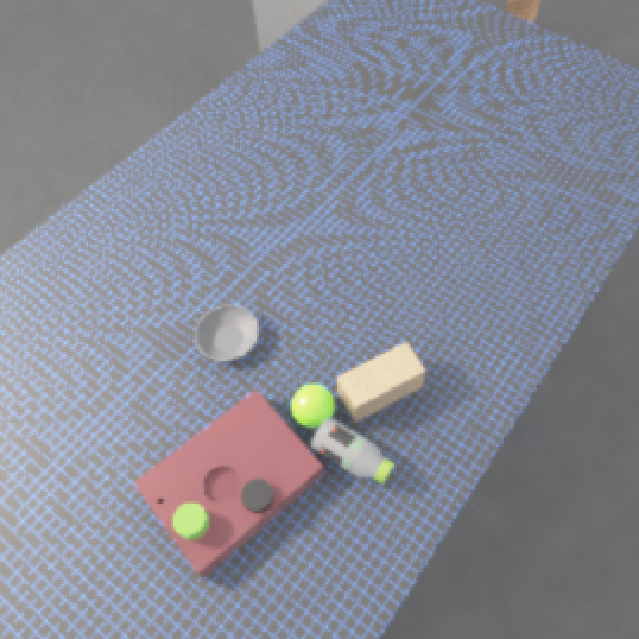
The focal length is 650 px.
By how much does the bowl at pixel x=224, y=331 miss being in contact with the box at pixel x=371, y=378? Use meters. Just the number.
0.14
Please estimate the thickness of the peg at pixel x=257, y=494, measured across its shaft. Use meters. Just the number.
0.04
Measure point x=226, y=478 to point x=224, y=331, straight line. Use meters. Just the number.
0.23
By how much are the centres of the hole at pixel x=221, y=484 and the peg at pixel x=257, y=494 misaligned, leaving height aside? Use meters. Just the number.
0.05
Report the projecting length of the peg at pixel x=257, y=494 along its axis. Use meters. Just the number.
0.01
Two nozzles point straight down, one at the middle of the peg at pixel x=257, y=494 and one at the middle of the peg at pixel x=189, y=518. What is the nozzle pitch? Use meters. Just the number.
0.08
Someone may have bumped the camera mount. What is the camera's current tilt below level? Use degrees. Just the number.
60
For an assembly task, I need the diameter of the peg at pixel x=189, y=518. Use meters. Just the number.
0.04
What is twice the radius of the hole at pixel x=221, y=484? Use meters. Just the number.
0.05
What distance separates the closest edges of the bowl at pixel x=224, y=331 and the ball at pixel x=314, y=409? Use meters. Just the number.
0.10
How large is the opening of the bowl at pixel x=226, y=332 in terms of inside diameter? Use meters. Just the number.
0.09
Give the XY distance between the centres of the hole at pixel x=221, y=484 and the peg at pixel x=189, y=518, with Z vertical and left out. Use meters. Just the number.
0.06
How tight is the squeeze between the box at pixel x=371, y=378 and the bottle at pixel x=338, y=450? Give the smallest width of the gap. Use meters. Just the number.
0.02
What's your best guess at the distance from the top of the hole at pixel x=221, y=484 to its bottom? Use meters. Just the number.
0.01
